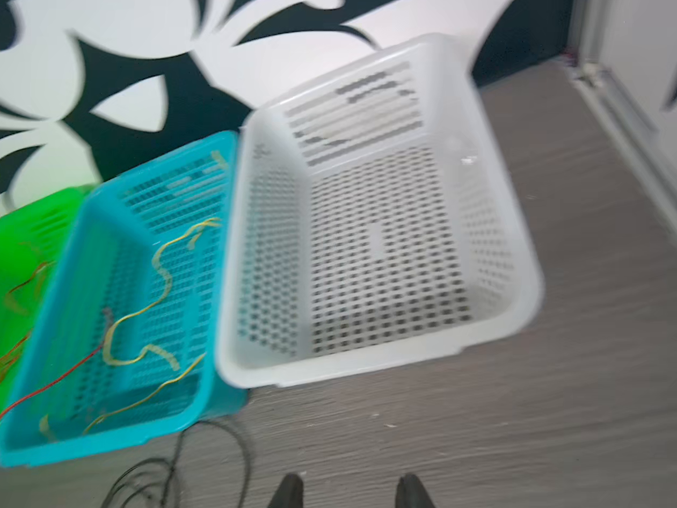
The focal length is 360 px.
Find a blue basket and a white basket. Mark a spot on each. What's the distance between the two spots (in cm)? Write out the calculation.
Blue basket: pixel (172, 192), depth ≈ 52.5 cm
White basket: pixel (383, 268), depth ≈ 41.4 cm
Offset in the image plane ≈ 31.6 cm
Depth offset = 52.5 - 41.4 = 11.1 cm
Straight-line distance = √(offset in the image plane² + depth offset²) = √(31.6² + 11.1²) = 33.5 cm
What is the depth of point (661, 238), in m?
0.332
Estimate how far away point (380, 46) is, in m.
0.472
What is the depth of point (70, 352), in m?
0.440
